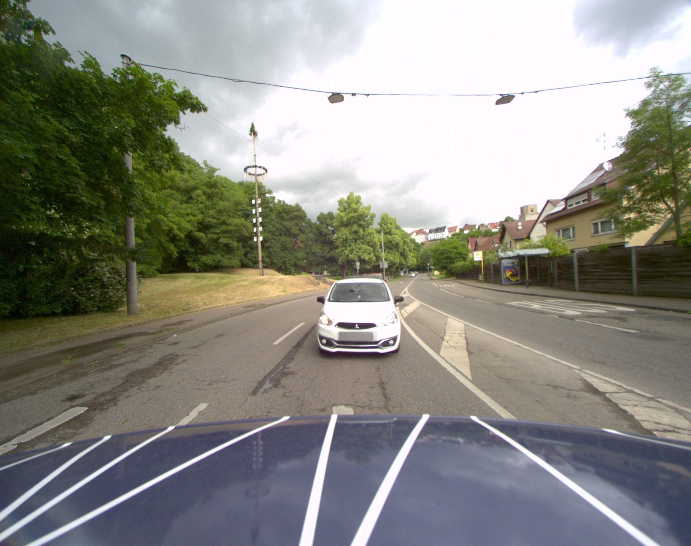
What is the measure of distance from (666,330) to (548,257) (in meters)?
13.5

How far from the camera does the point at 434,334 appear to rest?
7.43m

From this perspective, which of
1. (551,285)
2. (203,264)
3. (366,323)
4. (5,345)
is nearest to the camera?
(366,323)

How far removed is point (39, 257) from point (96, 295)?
12.4 feet

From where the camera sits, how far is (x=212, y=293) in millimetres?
17243

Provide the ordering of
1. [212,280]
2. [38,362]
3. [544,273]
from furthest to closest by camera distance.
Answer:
1. [212,280]
2. [544,273]
3. [38,362]

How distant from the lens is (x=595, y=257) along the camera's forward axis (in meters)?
13.8

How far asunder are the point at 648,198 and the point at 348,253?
35.2m

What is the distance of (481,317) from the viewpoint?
1020cm

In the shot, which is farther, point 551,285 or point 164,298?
point 551,285

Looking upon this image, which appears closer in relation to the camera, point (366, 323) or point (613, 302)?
point (366, 323)

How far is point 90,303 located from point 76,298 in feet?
1.85

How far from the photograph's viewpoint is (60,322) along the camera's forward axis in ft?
29.1

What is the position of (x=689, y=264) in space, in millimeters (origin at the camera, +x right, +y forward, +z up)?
(11943, 9959, 294)

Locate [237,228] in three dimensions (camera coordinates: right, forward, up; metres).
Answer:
(-14.88, 36.68, 6.13)

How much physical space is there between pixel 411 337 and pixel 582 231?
29.4 meters

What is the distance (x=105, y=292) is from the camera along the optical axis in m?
10.3

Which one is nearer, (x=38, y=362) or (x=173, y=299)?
(x=38, y=362)

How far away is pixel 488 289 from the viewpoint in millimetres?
21901

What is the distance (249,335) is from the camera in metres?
7.85

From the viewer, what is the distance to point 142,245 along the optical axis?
29.8ft

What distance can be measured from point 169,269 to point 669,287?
150ft

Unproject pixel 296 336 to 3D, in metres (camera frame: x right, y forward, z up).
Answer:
(-1.41, 7.58, -1.80)
